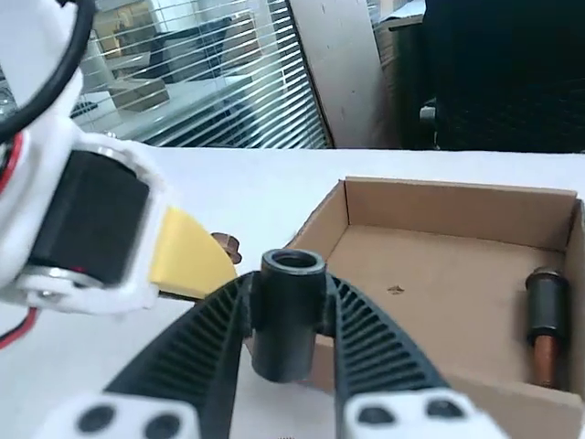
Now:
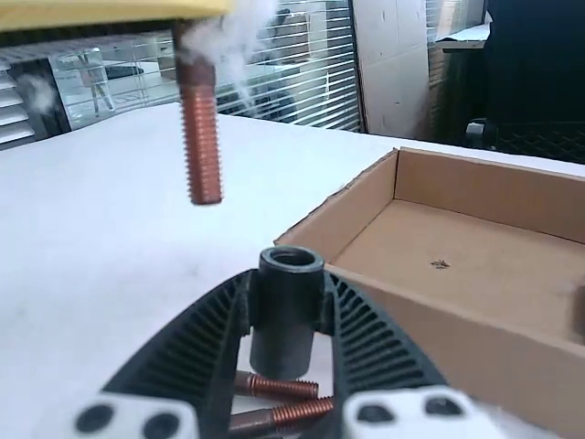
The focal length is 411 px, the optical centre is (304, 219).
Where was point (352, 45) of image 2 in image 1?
[298, 43]
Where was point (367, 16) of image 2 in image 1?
[307, 13]
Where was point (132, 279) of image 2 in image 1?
[119, 353]
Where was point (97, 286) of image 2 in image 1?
[87, 367]
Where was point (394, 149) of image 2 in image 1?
[340, 180]
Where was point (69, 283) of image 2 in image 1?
[61, 369]
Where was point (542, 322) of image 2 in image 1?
[487, 336]
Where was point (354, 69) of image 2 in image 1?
[304, 68]
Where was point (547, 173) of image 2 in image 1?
[477, 188]
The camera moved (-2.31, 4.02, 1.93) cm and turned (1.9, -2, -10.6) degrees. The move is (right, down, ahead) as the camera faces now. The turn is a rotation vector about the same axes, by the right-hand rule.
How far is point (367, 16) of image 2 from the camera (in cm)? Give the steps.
Match in image 1: (307, 13)
Lens distortion: small
With the camera's turn undone = (307, 13) rotated by (-1.9, 2, 10.6) degrees = (357, 35)
Disparity in y = 35 − 16 = 19 px
Pixels from centre = 35 − 219 = -184 px
Depth = (focal length × move down − pixels from centre × move ahead) ÷ disparity = (411 × 4.02 − (-184) × 1.93) ÷ 19 = (1652.22 − (-355.12)) ÷ 19 = 2007.34 ÷ 19 = 105.6 cm
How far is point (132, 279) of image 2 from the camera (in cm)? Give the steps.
Match in image 1: (119, 353)
Lens distortion: small
With the camera's turn undone = (119, 353) rotated by (-1.9, 2, 10.6) degrees = (112, 331)
Disparity in y = 331 − 279 = 52 px
Pixels from centre = 331 − 219 = 112 px
Depth = (focal length × move down − pixels from centre × move ahead) ÷ disparity = (411 × 4.02 − 112 × 1.93) ÷ 52 = (1652.22 − 216.16) ÷ 52 = 1436.06 ÷ 52 = 27.6 cm
